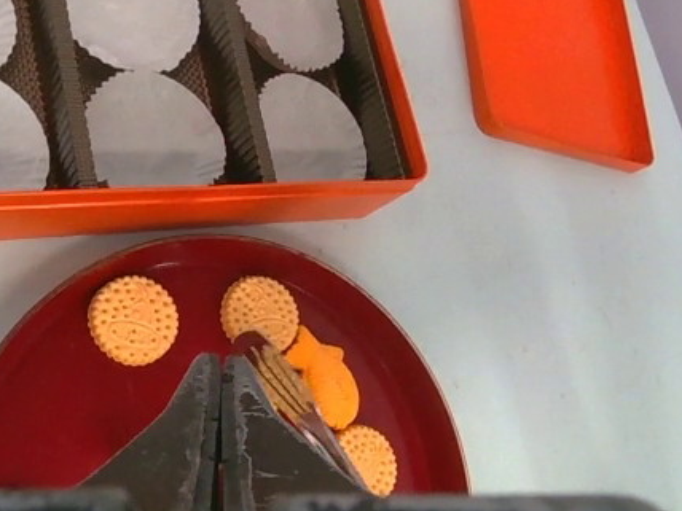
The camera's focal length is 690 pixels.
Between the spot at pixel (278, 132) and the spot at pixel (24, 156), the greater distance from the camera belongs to the spot at pixel (278, 132).
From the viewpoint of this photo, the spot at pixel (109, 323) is 33.9 centimetres away.
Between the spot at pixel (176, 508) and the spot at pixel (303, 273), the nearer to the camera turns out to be the spot at pixel (176, 508).
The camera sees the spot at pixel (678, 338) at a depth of 63.6 centimetres.
